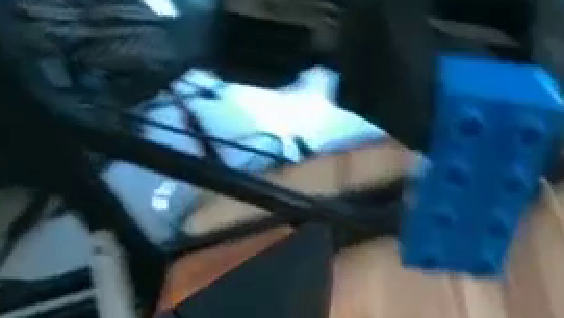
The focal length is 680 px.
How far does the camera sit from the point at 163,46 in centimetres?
191.1

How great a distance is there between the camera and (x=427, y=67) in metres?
0.192

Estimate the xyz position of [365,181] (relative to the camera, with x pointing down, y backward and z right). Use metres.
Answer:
(0.026, -0.767, 0.096)

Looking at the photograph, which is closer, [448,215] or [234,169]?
[448,215]

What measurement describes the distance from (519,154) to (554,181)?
0.504 m

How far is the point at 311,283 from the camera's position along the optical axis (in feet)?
0.310

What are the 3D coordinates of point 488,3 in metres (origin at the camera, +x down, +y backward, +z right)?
(-0.058, -0.238, 0.075)

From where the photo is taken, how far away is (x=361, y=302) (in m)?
0.631

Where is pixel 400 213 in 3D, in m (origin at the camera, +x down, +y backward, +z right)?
(0.055, -0.678, 0.120)

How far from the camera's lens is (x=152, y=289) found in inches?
28.74

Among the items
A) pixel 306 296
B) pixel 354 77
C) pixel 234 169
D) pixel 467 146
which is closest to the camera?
pixel 306 296

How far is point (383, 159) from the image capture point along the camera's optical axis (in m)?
0.791

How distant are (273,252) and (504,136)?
0.309 feet

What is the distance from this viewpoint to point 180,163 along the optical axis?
656mm

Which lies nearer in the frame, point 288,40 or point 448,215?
point 448,215

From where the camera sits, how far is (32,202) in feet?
10.169

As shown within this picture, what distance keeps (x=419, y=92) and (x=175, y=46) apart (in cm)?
179.7

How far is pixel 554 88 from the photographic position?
0.562 feet

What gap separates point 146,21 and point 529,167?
184.7 cm

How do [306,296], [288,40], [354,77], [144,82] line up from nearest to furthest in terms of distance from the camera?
[306,296] → [354,77] → [288,40] → [144,82]

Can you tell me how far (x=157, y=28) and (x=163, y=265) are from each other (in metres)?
1.317

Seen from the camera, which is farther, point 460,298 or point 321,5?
point 460,298

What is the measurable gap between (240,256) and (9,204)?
2723 millimetres
